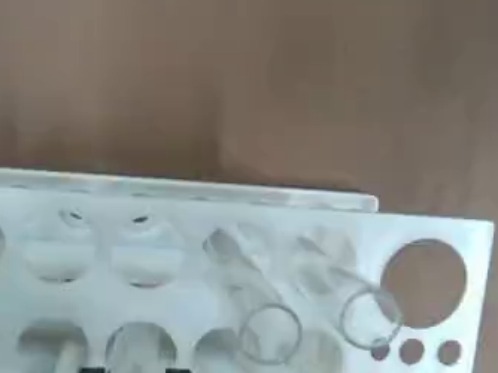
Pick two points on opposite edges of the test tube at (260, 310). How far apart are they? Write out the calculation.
Physical size ≈ 4.3 cm
Edge pixels: (235, 238), (279, 363)
Size in pixels = sqrt((279 - 235)^2 + (363 - 238)^2) = 133 px
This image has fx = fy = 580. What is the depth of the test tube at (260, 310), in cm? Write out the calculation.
Depth = focal length * physical size / size in pixels = 580 * 4.3 / 133 = 18.8 cm
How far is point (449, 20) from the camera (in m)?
0.28
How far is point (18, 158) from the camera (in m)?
0.27
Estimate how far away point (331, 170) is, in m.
0.28
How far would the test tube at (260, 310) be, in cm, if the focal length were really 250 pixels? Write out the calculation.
Depth = focal length * physical size / size in pixels = 250 * 4.3 / 133 = 8.1 cm
